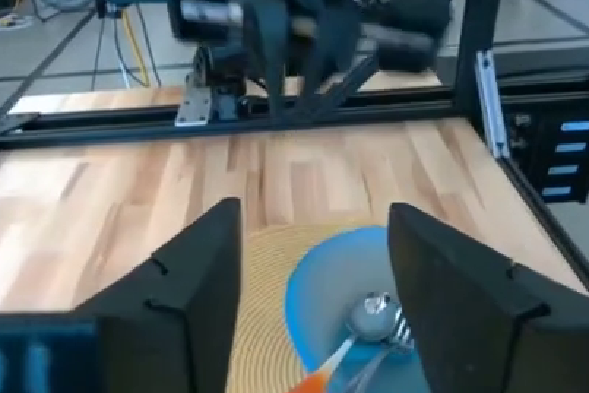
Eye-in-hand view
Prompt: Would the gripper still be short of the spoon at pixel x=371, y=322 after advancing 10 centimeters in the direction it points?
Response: Yep

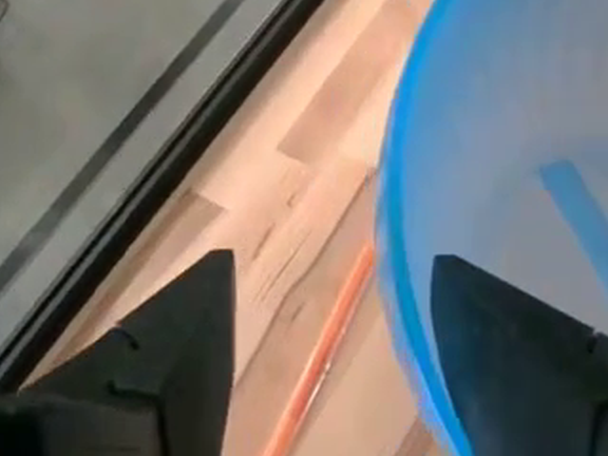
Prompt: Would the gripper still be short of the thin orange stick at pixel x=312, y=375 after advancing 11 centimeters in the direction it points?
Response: Yep

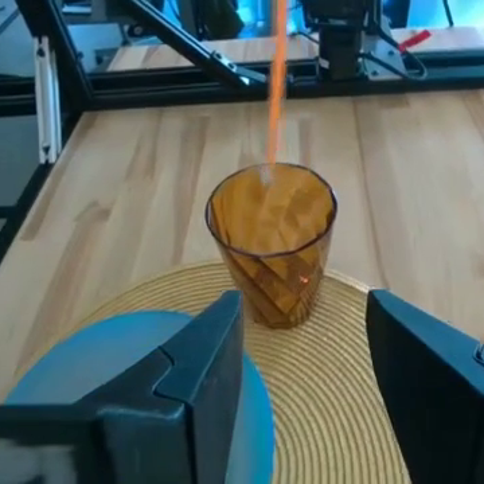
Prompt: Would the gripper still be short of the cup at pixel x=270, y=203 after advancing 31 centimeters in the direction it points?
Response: Nope

